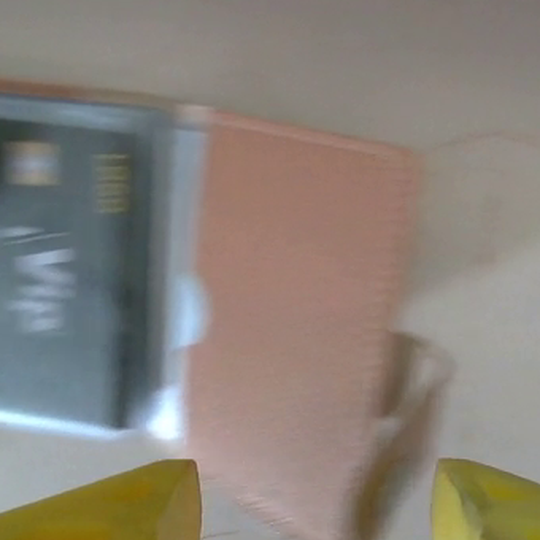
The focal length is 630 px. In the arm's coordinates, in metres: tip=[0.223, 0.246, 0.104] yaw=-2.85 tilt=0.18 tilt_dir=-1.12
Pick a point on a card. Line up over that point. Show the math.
Card: pixel (42, 285)
Going straight down, the gripper lands at: (324, 294)
Offset right in the picture ≈ -0.078 m
Offset up in the picture ≈ 0.006 m
Picture right, in the arm's axes = (cos(yaw), sin(yaw)) = (cos(-2.85), sin(-2.85)) = (-0.958, -0.287)
Picture up, in the arm's axes = (-sin(yaw), cos(yaw)) = (0.287, -0.958)
Move = offset right × picture right + offset up × picture up = -0.078 × (-0.958, -0.287) + 0.006 × (0.287, -0.958) = (0.076, 0.017) m
New position = tip + move = (0.223, 0.246) + (0.076, 0.017) = (0.299, 0.263) m
Distance to move = √(0.076² + 0.017²) = 0.078 m
Lined up to begin with (within 0.02 m)? 0.078 ≥ 0.02, so no
